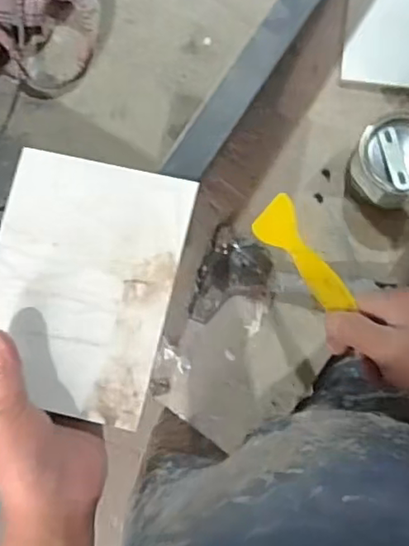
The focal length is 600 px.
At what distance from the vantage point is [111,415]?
0.445m

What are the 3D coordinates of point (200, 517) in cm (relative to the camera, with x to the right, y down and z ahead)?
(-0.2, 14.9, 39.3)

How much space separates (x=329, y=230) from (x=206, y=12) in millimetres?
286

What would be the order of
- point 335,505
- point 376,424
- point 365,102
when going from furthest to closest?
point 365,102 → point 376,424 → point 335,505

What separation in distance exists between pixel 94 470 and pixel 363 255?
13.31 inches

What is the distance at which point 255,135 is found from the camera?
2.106 ft

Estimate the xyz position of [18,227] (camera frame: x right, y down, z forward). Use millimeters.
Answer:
(-142, -37, 457)

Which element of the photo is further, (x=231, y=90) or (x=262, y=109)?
(x=262, y=109)

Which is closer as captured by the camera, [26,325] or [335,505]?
[335,505]

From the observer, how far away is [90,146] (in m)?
0.640

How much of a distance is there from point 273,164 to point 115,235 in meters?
0.250

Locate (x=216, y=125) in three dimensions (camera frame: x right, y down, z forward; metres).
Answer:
(0.010, -0.120, 0.468)

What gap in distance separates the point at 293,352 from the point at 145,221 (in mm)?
241

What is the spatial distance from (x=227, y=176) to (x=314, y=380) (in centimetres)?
22.8

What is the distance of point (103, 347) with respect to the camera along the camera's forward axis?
44.9 cm

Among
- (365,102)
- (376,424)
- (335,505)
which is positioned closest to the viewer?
(335,505)

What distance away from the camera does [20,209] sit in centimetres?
46.0

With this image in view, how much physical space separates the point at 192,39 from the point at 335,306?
0.356 m

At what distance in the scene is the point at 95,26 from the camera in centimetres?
64.4

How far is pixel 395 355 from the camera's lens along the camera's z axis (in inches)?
17.04

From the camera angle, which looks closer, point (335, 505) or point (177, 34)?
point (335, 505)

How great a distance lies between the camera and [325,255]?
2.042 feet

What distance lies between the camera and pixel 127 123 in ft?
2.100
